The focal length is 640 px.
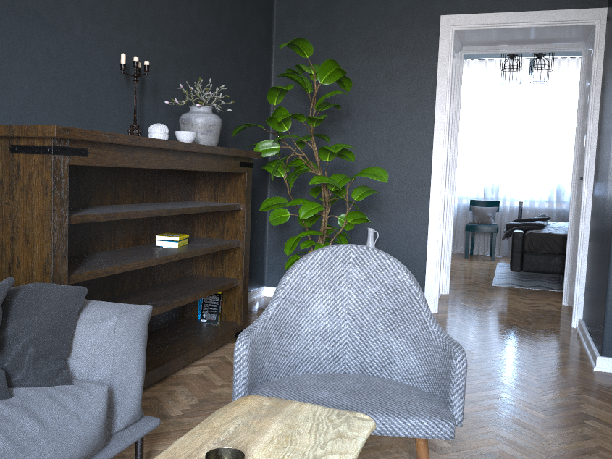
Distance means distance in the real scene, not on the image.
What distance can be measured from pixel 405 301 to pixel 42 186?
134 cm

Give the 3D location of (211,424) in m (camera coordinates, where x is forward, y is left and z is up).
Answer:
(1.22, 0.18, -0.37)

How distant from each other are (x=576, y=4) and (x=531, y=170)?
15.4 ft

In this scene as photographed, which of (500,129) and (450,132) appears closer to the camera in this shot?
(450,132)

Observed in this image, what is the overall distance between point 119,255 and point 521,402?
2.04 metres

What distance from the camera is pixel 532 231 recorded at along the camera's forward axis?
261 inches

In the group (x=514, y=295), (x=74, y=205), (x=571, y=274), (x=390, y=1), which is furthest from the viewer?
(x=514, y=295)

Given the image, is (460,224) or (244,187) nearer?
(244,187)

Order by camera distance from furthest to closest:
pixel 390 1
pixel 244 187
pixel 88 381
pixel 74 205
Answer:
pixel 390 1, pixel 244 187, pixel 74 205, pixel 88 381

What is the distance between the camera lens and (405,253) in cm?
512

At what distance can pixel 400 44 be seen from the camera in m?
5.02

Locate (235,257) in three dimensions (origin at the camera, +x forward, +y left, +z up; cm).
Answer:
(405, 45, -18)

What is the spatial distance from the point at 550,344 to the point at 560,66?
5.83 metres

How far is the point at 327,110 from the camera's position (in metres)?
5.24

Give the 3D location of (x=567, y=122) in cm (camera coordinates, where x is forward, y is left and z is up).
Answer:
(891, -357, 146)

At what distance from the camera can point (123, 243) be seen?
337 centimetres

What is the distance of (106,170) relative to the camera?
10.5 feet

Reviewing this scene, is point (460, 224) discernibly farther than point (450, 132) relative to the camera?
Yes

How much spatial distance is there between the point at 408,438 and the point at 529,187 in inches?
284

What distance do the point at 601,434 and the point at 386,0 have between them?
3573mm

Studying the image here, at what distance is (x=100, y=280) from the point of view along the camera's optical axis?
320cm

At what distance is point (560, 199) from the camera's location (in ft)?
29.4

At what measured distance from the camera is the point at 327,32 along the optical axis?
5.20m
